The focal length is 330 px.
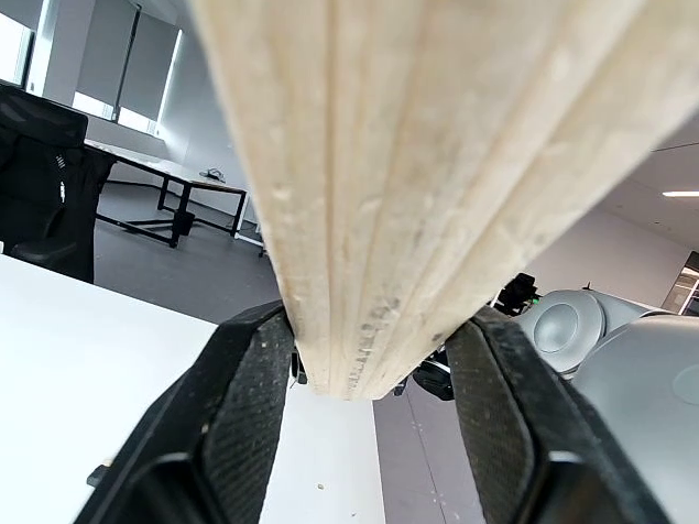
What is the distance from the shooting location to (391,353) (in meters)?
0.10

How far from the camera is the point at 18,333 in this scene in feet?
1.46

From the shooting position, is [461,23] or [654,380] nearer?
[461,23]

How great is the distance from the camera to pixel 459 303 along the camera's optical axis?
7.0 centimetres

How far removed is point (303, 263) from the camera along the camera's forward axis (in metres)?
0.06

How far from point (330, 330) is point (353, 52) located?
0.06 meters

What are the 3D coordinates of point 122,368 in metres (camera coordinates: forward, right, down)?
(0.451, -0.304, 0.143)

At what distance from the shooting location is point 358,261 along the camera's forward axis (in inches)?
2.39

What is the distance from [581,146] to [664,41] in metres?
0.01

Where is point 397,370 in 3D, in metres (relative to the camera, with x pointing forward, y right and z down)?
(0.111, 0.017, 0.037)

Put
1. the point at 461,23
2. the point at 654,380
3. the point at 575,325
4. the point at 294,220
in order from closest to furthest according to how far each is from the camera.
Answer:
the point at 461,23 → the point at 294,220 → the point at 654,380 → the point at 575,325

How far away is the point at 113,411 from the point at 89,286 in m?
0.34

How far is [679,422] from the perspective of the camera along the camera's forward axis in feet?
0.43

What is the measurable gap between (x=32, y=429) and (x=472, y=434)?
43.9 cm

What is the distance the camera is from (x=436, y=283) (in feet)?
0.21

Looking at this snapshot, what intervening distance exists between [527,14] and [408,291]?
1.77 inches

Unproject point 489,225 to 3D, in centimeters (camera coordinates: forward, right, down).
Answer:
(5.2, 2.2, -0.6)

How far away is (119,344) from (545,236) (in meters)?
0.59

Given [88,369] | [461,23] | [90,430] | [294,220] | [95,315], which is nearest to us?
[461,23]

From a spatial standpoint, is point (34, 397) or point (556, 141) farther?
point (34, 397)

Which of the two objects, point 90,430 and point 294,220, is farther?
point 90,430

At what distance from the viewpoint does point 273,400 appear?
7.6 cm

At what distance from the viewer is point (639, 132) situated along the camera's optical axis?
0.128 ft
